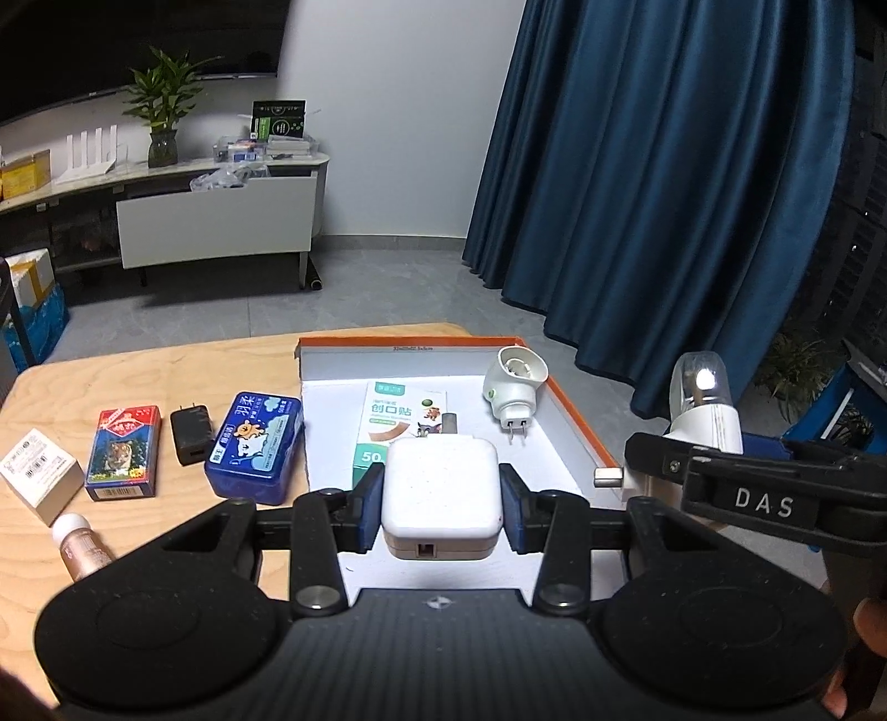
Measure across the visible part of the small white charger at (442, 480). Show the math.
Actual size ≈ 4.4 cm
Opposite edges: (442, 433), (442, 559)
Size in the image = 559 - 433 = 126 px
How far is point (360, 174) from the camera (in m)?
1.51
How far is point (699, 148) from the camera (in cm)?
80.8
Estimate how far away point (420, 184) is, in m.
1.63
